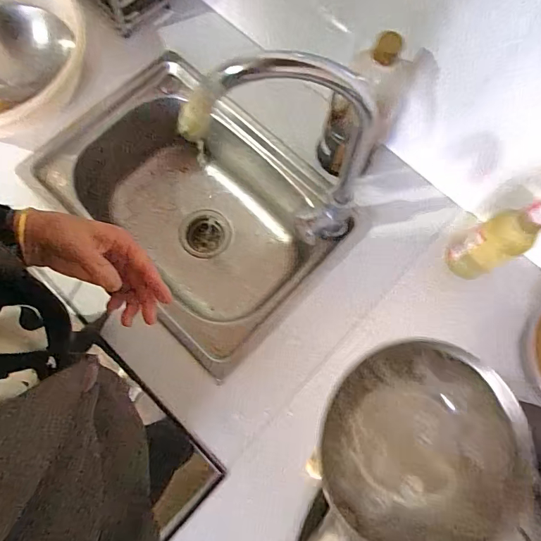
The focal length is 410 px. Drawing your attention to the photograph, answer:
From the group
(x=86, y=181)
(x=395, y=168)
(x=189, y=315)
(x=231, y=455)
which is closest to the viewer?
(x=231, y=455)

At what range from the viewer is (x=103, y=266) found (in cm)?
40.4

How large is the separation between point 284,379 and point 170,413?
0.179 metres

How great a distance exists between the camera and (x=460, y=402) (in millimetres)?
470

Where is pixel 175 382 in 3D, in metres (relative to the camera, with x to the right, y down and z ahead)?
(-0.145, 0.170, 0.623)

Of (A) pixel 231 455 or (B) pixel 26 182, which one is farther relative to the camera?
(B) pixel 26 182

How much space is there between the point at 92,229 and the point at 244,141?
417 millimetres

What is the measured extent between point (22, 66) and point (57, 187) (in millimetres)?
233

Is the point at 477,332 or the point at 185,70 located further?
the point at 185,70

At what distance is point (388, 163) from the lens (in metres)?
0.749

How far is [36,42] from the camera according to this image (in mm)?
736

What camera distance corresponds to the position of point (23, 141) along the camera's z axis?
0.724 metres

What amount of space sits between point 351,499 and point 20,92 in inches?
32.90

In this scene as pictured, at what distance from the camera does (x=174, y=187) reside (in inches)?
36.09

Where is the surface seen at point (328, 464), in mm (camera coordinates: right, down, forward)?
(60, 202, 434)

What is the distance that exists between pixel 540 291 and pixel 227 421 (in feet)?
1.693

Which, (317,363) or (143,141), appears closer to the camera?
(317,363)

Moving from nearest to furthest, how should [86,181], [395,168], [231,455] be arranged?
[231,455] → [395,168] → [86,181]

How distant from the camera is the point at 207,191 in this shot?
91.4cm

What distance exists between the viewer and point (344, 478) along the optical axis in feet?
1.407

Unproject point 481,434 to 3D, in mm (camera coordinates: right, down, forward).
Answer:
(232, 180, 463)

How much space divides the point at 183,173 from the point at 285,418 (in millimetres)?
574

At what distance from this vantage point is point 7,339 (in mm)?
285
